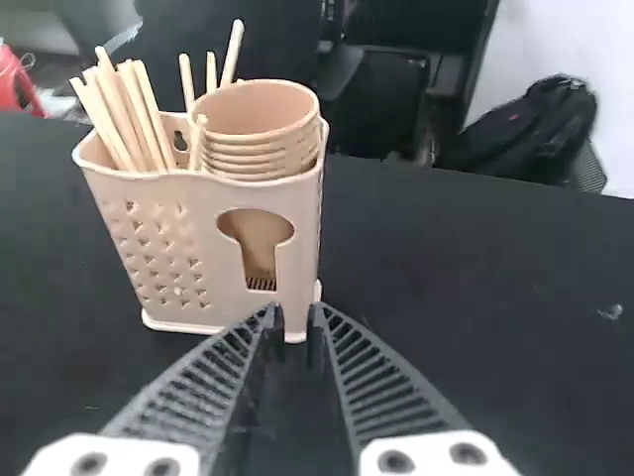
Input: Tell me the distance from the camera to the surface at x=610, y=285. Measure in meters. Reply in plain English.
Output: Its depth is about 0.363 m.
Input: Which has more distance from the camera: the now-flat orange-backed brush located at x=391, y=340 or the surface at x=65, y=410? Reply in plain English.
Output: I can't tell, because I don't see any now-flat orange-backed brush.
